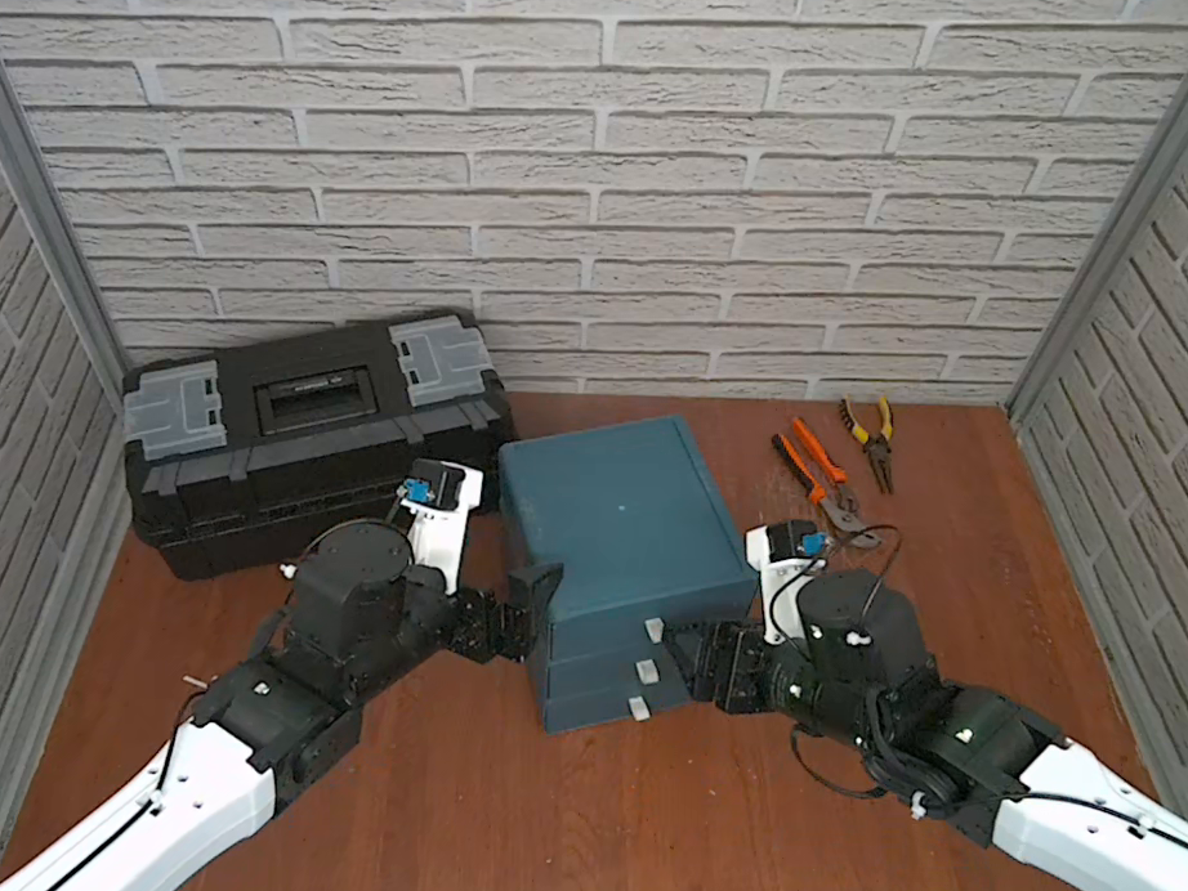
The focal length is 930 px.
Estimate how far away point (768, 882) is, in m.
0.853
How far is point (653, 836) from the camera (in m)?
0.879
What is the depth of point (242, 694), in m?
0.565
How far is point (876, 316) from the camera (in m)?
1.164
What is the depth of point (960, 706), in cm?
57.8
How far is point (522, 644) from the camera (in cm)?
68.0
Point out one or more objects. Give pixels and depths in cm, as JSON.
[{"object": "orange handled pliers", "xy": [844, 513], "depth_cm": 111.7}, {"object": "black plastic toolbox", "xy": [258, 459], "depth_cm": 94.2}, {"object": "teal bottom drawer", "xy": [632, 701], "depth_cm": 92.3}, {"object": "yellow handled pliers", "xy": [876, 443], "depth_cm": 118.8}]
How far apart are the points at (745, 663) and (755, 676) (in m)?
0.014
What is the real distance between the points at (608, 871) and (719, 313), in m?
0.672
